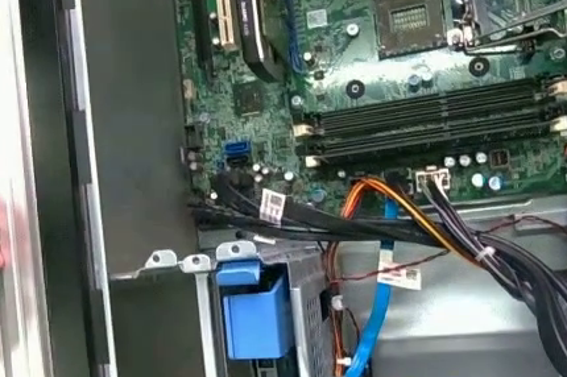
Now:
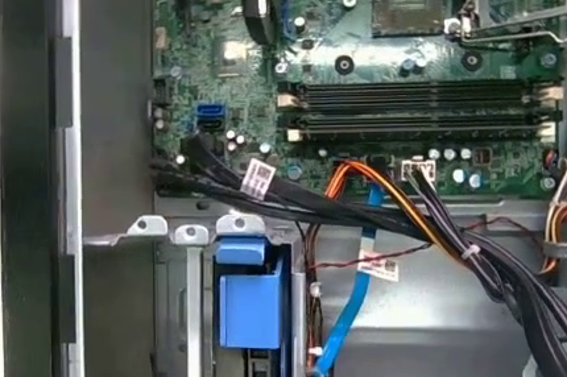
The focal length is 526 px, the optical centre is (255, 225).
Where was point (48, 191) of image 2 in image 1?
[75, 238]
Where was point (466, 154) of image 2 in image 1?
[481, 158]
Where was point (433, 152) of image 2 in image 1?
[448, 160]
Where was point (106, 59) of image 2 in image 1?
[130, 119]
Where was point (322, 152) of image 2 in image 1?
[341, 173]
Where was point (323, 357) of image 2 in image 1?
[352, 367]
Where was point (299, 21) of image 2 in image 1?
[307, 56]
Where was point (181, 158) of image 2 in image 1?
[214, 194]
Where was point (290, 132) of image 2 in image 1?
[308, 159]
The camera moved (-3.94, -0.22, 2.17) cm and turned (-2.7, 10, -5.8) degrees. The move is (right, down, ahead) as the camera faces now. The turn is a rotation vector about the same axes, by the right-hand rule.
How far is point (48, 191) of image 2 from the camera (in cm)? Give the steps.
Match in image 1: (75, 238)
Lens distortion: small
With the camera's turn undone = (75, 238) rotated by (2.7, -10, 5.8) degrees = (-34, 189)
Parallax in x = -34 - 48 = -82 px
Pixels from centre = -34 - 255 = -289 px
Depth = (focal length * move right - pixels from centre * move ahead) / parallax = (526 * (-3.94) - (-289) * 2.17) / (-82) = (-2072.44 - (-627.13)) / (-82) = -1445.31 / (-82) = 17.6 cm
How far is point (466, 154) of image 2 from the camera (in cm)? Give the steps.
Match in image 1: (481, 158)
Lens distortion: small
With the camera's turn undone = (481, 158) rotated by (2.7, -10, 5.8) degrees = (386, 155)
Parallax in x = 386 - 466 = -80 px
Pixels from centre = 386 - 255 = 131 px
Depth = (focal length * move right - pixels from centre * move ahead) / parallax = (526 * (-3.94) - 131 * 2.17) / (-80) = (-2072.44 - 284.27) / (-80) = -2356.71 / (-80) = 29.5 cm
